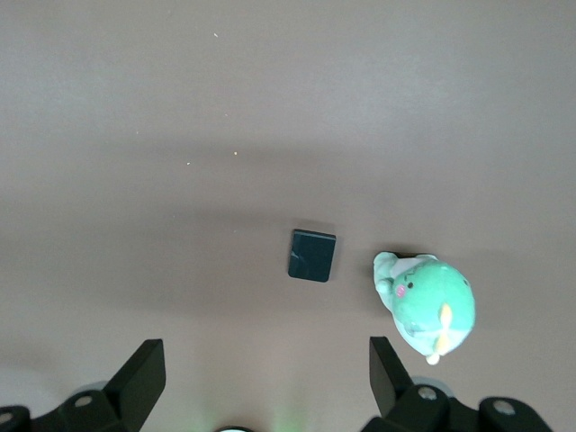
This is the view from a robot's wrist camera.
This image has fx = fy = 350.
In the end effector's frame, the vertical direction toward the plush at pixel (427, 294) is down.
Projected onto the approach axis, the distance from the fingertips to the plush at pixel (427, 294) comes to 25.3 centimeters.
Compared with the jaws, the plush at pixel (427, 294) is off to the right.
